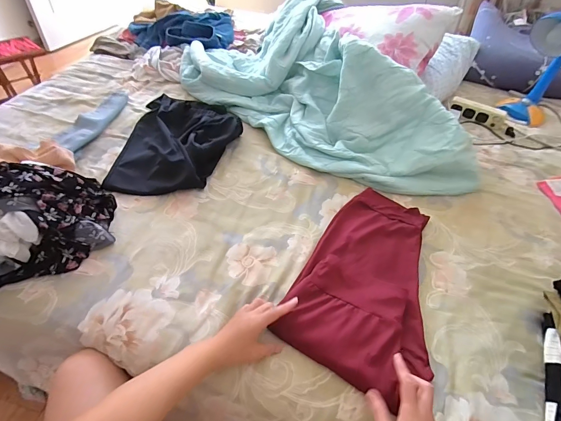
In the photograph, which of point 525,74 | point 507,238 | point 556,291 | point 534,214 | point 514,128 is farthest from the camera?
point 525,74

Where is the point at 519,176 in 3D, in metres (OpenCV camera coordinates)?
(0.675, -0.096, 0.970)

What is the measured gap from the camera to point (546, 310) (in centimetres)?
65.5

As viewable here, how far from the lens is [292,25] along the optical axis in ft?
3.65

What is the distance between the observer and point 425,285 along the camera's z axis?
68.7cm

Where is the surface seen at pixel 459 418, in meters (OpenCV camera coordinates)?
(0.272, 0.318, 0.522)

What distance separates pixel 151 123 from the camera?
96.1 cm

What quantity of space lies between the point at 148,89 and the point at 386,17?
0.84 meters

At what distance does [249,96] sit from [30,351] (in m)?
0.87

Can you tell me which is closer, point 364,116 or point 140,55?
point 364,116

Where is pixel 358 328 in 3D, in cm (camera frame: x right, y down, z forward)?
(13.3, 20.4, 57.9)

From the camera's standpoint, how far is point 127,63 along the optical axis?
1269mm

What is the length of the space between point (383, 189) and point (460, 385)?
482mm

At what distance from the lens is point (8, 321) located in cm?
60.4

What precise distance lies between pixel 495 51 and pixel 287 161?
0.99 meters

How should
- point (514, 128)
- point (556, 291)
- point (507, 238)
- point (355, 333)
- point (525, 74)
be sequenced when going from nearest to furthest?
point (355, 333), point (556, 291), point (507, 238), point (514, 128), point (525, 74)

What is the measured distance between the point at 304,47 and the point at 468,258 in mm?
792

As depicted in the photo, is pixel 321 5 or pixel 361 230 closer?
pixel 361 230

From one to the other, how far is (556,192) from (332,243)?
2.208ft

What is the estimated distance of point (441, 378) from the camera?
1.837ft

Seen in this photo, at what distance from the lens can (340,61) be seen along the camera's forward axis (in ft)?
3.15

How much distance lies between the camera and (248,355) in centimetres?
51.7

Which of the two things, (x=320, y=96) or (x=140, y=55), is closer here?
(x=320, y=96)
